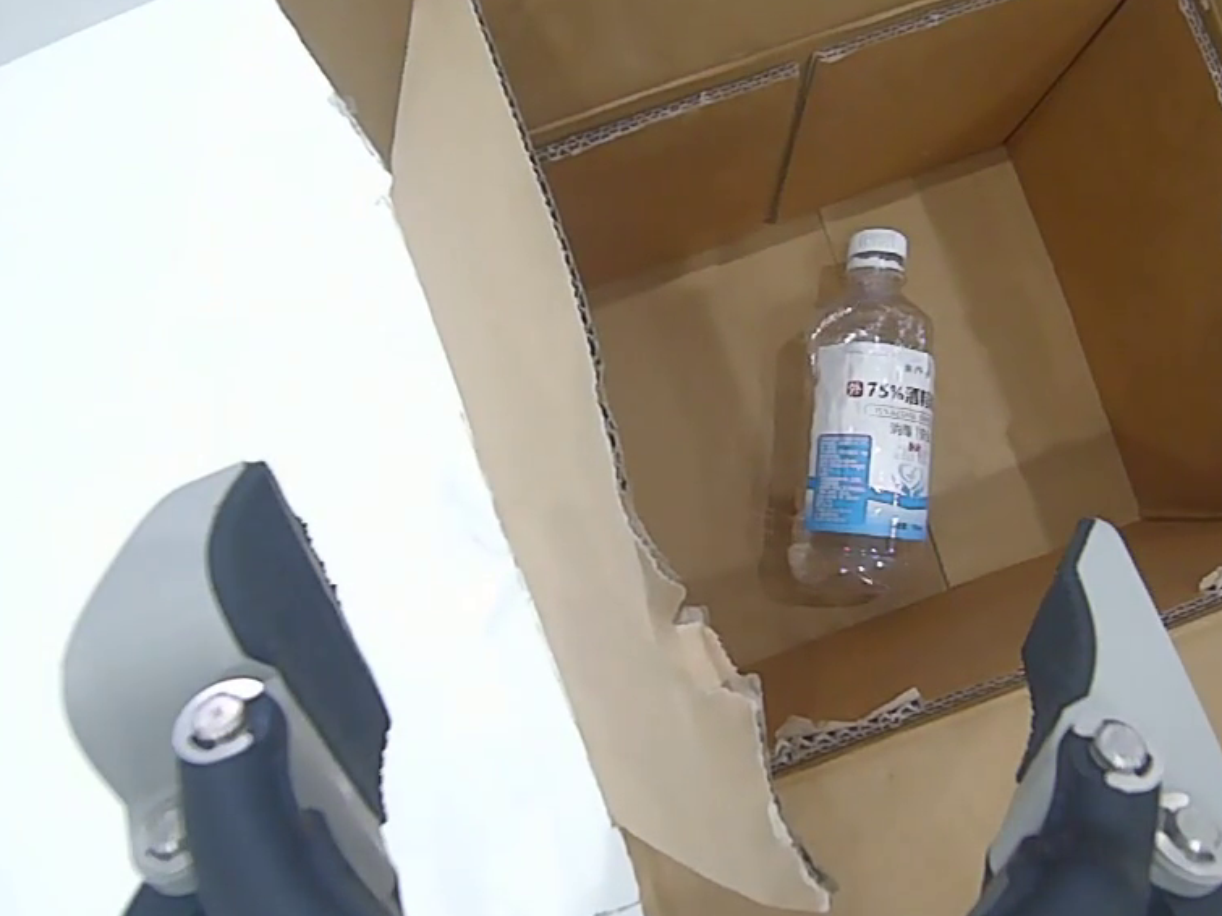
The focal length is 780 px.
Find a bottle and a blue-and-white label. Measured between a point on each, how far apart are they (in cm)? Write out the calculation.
Bottle: at (863, 518), depth ≈ 35.4 cm
Blue-and-white label: at (869, 436), depth ≈ 35.7 cm
Gap in the image plane ≈ 3.8 cm
Depth gap = 35.7 - 35.4 = 0.3 cm
Distance = √(gap in the image plane² + depth gap²) = √(3.8² + 0.3²) = 3.8 cm
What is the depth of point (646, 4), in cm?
23.4
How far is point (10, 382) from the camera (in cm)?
41.6
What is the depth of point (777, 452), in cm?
41.8
